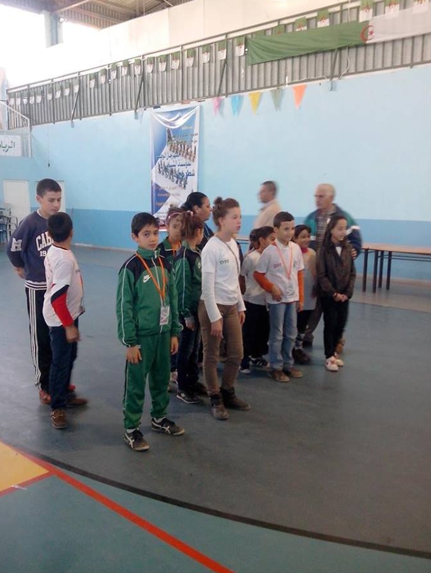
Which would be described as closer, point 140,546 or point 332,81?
point 140,546

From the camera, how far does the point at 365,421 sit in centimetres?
295

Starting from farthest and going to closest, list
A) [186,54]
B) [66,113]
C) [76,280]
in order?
[66,113] > [186,54] > [76,280]

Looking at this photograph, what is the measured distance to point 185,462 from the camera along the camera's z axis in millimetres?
2447

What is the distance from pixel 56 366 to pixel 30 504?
87 cm

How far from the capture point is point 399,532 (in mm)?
1933

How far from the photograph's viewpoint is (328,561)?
1769mm

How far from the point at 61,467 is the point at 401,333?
142 inches

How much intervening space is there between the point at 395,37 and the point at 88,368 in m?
6.73

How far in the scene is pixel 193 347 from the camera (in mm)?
3201

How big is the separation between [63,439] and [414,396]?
2.26m

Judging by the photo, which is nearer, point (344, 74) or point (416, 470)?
point (416, 470)

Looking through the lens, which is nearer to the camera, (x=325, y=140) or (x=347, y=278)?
(x=347, y=278)

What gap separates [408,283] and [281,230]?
488 cm

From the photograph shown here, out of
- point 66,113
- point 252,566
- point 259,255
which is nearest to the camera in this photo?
point 252,566

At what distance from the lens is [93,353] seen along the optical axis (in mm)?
4238

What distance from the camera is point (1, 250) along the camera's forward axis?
12204 mm

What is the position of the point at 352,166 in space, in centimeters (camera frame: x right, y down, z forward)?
(223, -195, 802)

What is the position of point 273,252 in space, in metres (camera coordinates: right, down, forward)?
(0.41, -0.24, 3.50)

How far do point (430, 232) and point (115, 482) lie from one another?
6536mm

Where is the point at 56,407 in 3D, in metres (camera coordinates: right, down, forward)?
(-0.93, 0.71, 2.87)

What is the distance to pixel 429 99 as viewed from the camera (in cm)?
723

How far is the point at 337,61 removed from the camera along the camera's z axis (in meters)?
8.10
